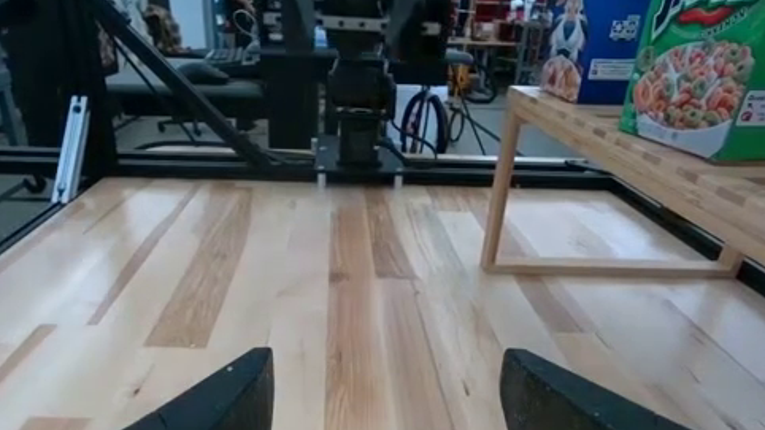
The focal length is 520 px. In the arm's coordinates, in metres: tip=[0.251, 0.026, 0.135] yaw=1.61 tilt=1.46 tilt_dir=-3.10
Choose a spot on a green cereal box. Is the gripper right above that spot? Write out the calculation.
Green cereal box: pixel (740, 57)
Spot straight below the gripper: below the image
Gap right in the image ≈ 0.149 m
Gap up in the image ≈ 0.137 m
Image right, in the arm's axes = (cos(yaw), sin(yaw)) = (cos(1.61), sin(1.61)) = (-0.039, 0.999)
Image up, in the arm's axes = (-sin(yaw), cos(yaw)) = (-0.999, -0.039)
Move = gap right × image right + gap up × image up = 0.149 × (-0.039, 0.999) + 0.137 × (-0.999, -0.039) = (-0.143, 0.144) m
Target = tip + move = (0.251, 0.026) + (-0.143, 0.144) = (0.108, 0.170) m
Length of the move = √((-0.143)² + 0.144²) = 0.203 m
Lined up (within 0.02 m)? 0.203 ≥ 0.02, so no
